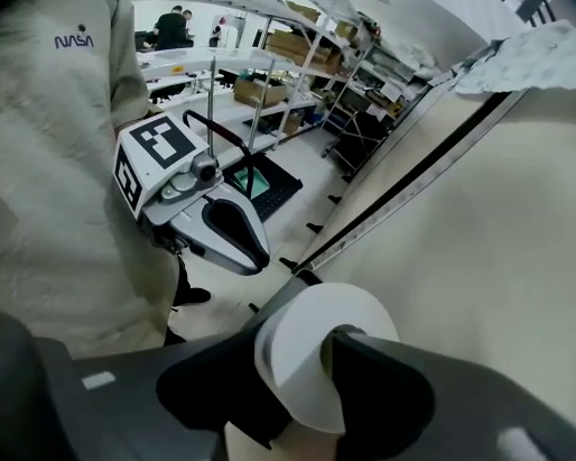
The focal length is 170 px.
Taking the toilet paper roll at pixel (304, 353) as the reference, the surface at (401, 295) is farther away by 3.3 in.
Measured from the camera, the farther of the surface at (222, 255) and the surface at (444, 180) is the surface at (444, 180).
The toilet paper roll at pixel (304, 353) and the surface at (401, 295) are 5.9 in apart.
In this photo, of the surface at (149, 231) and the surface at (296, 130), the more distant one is the surface at (296, 130).
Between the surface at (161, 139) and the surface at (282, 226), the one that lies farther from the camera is the surface at (282, 226).
